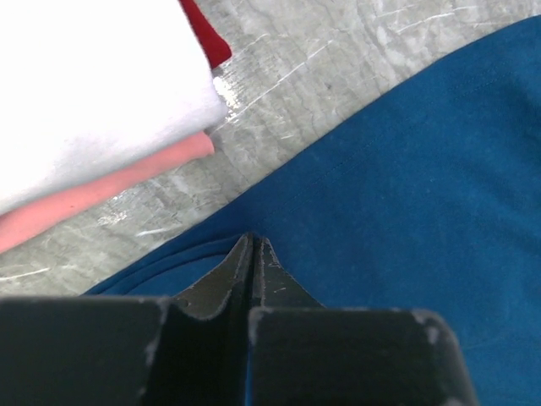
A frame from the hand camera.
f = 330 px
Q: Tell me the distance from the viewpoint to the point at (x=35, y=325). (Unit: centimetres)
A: 3.2 cm
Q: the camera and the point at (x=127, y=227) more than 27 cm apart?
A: No
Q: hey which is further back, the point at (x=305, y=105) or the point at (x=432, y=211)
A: The point at (x=432, y=211)
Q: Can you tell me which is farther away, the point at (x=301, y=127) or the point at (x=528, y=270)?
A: The point at (x=528, y=270)
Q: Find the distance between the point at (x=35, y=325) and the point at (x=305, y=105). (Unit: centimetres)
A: 16.6 cm
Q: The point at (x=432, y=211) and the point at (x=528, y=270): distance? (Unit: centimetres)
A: 9.8 cm
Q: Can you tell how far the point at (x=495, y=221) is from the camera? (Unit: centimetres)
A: 21.9 cm
